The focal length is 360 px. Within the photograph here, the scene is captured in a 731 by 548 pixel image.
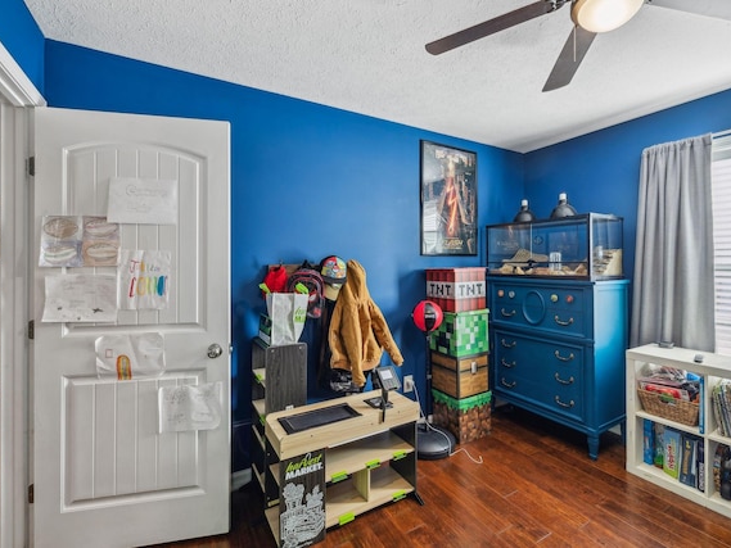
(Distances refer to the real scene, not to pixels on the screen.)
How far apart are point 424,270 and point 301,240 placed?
1038mm

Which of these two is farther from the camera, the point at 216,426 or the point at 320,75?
the point at 320,75

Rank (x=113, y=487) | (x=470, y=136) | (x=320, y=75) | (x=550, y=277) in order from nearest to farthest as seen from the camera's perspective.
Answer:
(x=113, y=487), (x=320, y=75), (x=550, y=277), (x=470, y=136)

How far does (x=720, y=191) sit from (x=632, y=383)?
1346 mm

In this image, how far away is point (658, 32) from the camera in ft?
5.29

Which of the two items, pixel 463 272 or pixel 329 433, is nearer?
pixel 329 433

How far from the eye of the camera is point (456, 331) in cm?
255

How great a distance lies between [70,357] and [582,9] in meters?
2.40

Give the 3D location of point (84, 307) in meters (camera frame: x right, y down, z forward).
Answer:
(-1.22, 0.15, 1.63)

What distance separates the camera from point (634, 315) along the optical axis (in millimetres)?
2502

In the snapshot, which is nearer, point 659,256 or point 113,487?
point 113,487

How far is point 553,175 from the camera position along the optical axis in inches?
124

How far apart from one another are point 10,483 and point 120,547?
537 millimetres

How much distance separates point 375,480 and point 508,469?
2.86 feet

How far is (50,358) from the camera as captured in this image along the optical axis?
1.61 m

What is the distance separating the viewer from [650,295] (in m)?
2.39

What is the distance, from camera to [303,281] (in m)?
2.18

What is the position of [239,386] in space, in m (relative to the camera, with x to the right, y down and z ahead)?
(-0.75, 0.68, 2.20)

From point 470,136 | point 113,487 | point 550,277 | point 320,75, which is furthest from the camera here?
point 470,136

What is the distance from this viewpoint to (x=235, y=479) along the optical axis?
2.14 m

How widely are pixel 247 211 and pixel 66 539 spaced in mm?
1760

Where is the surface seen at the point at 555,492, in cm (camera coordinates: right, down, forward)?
(109, 125, 199)

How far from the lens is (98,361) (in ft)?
5.38
